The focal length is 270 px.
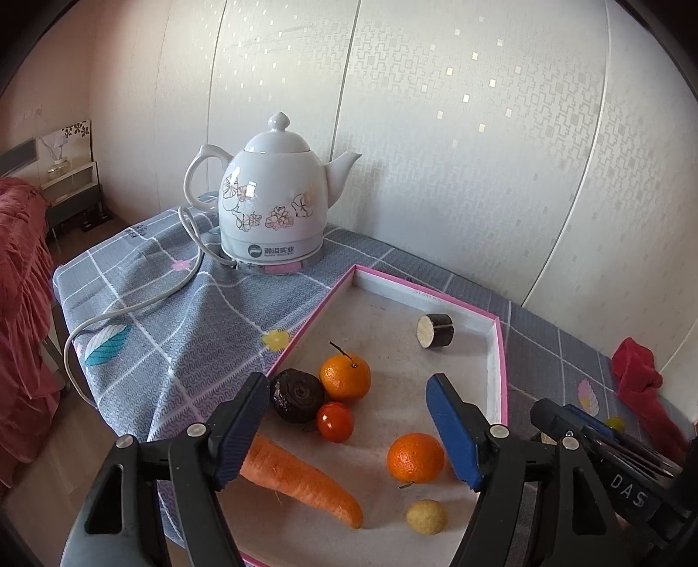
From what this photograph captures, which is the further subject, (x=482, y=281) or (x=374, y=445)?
(x=482, y=281)

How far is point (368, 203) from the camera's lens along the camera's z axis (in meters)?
0.430

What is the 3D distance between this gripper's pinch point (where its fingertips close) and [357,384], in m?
0.068

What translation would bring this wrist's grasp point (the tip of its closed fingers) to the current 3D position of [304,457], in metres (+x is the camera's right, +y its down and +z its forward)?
(-0.030, 0.074, 0.036)

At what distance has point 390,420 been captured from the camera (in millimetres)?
199

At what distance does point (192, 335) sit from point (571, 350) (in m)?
0.490

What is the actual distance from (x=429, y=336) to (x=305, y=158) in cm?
24.4

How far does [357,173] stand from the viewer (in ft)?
1.346

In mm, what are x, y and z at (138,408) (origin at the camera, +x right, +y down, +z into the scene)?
(-171, 86, 158)

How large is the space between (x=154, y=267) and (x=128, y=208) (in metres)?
1.250

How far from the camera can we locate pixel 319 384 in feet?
0.637

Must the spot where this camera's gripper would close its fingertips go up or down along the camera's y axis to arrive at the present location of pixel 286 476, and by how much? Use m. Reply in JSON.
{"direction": "down", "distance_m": 0.064}

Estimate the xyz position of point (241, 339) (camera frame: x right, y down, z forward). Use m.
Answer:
(-0.099, 0.033, 0.237)

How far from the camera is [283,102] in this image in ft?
1.282

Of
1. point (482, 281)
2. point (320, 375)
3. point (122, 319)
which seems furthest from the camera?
point (482, 281)

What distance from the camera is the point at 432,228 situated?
0.395m

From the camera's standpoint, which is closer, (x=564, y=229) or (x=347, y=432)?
(x=347, y=432)

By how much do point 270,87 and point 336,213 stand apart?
11.92 inches

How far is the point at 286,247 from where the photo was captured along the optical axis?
1.033ft

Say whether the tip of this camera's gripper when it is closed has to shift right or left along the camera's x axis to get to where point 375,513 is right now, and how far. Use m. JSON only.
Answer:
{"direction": "right", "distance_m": 0.020}

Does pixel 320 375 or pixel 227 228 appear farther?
pixel 227 228

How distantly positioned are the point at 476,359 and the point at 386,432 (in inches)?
5.45

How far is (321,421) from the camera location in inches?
6.62

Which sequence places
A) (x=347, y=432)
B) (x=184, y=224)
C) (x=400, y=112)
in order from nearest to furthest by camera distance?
(x=347, y=432)
(x=184, y=224)
(x=400, y=112)

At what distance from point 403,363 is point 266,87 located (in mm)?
548

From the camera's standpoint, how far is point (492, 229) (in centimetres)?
34.5

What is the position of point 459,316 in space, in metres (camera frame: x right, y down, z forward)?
(0.133, 0.015, 0.298)
